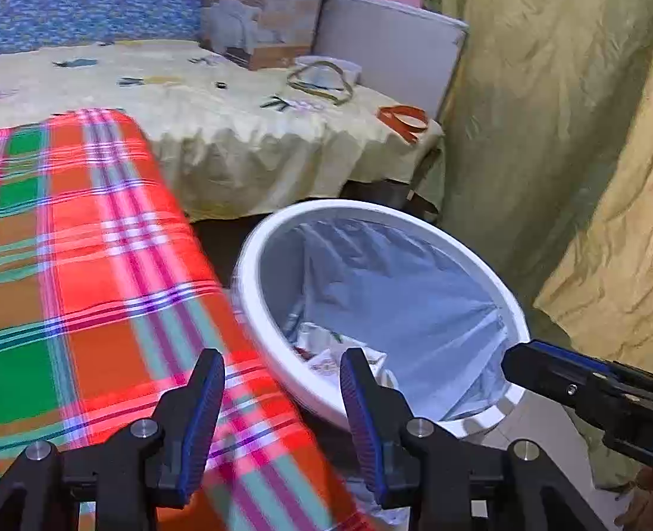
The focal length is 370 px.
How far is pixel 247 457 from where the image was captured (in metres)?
0.15

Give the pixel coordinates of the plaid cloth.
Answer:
(63,299)

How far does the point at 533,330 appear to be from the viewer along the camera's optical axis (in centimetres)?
104.2

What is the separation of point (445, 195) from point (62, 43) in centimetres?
148.0

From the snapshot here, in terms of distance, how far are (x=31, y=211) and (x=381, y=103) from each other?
102.1 cm

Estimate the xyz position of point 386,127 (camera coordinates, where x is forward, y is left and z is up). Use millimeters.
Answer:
(892, -161, 354)

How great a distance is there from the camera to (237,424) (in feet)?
0.53

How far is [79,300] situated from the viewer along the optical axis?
18.1 centimetres

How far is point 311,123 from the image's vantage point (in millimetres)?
750

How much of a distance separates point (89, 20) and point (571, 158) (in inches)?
64.76

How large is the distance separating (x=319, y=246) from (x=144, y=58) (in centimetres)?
108.6

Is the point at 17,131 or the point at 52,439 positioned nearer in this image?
the point at 52,439

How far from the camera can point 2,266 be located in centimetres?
17.3

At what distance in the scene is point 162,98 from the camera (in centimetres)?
67.4

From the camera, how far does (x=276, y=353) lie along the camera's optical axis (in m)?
0.20

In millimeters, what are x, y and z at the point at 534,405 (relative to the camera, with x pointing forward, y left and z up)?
(915, -635, -411)

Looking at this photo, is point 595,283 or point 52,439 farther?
point 595,283

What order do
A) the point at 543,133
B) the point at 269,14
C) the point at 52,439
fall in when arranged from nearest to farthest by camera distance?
the point at 52,439
the point at 543,133
the point at 269,14
